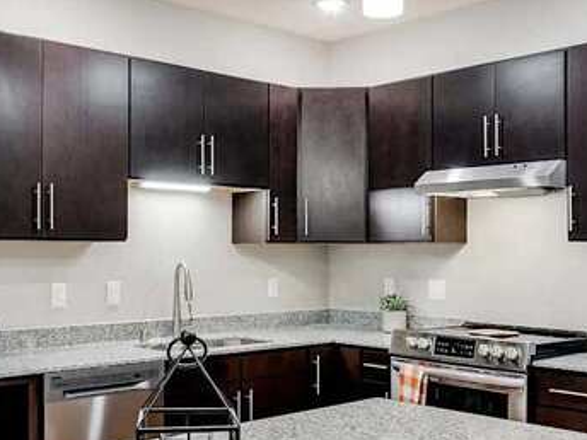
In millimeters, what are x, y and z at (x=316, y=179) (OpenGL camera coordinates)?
(131, 231, -4645)

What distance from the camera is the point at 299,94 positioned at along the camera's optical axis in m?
4.64

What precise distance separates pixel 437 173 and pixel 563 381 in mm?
1301

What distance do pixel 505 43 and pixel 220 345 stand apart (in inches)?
87.9

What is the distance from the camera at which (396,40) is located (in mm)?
4914

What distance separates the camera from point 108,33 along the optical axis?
13.6 ft

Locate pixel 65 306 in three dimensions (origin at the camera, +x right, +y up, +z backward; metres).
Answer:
(-1.15, -0.43, -3.98)

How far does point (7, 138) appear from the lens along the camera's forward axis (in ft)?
11.3

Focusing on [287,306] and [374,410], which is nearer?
[374,410]

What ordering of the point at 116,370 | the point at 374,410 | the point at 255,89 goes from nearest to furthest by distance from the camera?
the point at 374,410
the point at 116,370
the point at 255,89

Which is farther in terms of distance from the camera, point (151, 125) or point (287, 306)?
point (287, 306)

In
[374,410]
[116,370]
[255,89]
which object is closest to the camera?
[374,410]

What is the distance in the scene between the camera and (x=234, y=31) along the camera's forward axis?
187 inches

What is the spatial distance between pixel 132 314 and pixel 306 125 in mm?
1463

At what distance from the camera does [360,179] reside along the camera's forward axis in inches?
182

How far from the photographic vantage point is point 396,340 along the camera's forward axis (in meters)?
4.10

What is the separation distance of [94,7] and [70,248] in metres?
1.24

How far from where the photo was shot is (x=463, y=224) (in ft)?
15.0

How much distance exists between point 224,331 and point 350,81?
5.91 feet

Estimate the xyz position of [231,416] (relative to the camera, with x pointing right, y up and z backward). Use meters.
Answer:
(-0.11, -0.35, -1.40)

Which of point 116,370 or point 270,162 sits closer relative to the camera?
point 116,370

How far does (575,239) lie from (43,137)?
246cm

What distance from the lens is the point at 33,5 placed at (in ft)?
12.7
